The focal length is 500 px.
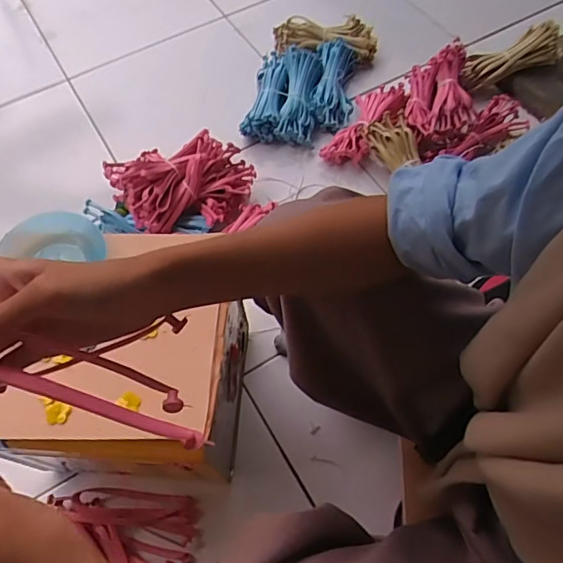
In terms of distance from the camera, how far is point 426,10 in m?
1.340

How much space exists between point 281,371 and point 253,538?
393mm

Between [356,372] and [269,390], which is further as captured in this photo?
[269,390]

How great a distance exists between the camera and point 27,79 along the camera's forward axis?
1328 mm

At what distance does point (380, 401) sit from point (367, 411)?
30mm

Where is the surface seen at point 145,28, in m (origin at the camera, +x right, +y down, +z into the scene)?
(-0.383, -0.713, 1.396)

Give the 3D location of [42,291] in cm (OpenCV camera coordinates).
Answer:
(-12.9, 0.5, 27.0)

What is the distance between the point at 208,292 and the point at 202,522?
1.491ft

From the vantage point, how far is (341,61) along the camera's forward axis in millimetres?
970

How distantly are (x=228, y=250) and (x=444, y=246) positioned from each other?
0.145 meters

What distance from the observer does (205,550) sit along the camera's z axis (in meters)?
0.652

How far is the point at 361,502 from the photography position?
67.6 cm

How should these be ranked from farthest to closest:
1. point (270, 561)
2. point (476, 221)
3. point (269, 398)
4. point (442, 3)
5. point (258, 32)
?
point (442, 3)
point (258, 32)
point (269, 398)
point (270, 561)
point (476, 221)

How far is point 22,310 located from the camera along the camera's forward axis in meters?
0.271

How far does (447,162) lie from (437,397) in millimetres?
229

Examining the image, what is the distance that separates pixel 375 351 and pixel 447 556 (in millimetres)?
178

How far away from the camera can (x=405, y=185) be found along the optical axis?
0.354m

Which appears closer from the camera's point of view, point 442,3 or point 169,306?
point 169,306

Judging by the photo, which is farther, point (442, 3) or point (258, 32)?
point (442, 3)

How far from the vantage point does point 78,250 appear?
0.576 m

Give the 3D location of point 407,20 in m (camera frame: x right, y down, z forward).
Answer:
(0.342, -0.708, 1.346)

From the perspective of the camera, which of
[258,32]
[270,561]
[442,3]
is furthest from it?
[442,3]

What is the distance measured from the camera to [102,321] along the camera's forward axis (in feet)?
1.003
